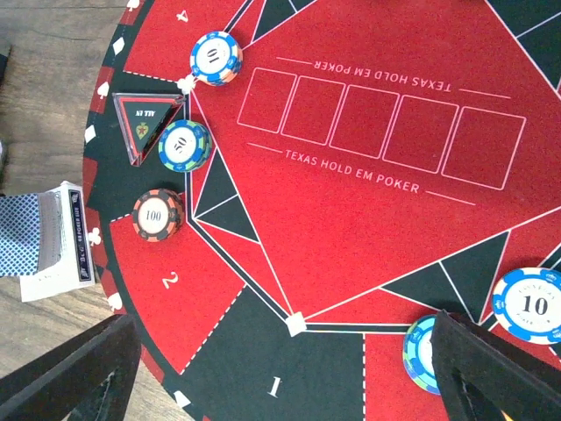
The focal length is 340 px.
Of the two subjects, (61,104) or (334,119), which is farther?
(61,104)

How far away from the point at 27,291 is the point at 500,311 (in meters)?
0.357

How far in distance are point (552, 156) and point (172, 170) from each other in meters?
0.257

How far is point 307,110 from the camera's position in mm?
245

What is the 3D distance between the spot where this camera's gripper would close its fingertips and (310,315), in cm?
14.1

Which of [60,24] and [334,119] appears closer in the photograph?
[334,119]

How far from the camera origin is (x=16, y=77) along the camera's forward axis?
1.157 ft

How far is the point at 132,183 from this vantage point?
0.288 metres

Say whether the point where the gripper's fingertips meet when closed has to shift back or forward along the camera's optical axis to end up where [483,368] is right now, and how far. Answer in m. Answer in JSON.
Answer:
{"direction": "back", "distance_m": 0.024}

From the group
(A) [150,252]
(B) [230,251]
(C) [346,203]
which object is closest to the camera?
(C) [346,203]

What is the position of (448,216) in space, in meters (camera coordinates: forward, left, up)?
(0.209, -0.104, -0.004)

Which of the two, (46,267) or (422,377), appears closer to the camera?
(422,377)

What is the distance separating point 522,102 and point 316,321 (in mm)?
186

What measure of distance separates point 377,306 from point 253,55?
0.669 ft

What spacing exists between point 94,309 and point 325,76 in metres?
0.268

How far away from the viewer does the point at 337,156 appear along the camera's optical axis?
23.5cm

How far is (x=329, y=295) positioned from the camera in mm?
228

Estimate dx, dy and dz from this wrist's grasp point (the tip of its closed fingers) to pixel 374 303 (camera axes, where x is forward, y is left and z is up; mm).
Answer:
(123, -60, -25)

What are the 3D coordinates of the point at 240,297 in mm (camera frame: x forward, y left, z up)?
(248, 28, -63)

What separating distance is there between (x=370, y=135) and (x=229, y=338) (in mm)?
174

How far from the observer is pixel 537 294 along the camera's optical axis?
183 mm

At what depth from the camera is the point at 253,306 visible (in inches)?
9.60

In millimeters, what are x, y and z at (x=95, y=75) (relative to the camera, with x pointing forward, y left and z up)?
(318, 173, 126)

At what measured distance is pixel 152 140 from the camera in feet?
0.931

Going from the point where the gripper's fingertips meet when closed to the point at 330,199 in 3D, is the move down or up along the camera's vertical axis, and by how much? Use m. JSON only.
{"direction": "up", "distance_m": 0.042}

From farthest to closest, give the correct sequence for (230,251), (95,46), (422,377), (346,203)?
(95,46)
(230,251)
(346,203)
(422,377)

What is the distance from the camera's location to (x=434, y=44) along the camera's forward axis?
222 mm
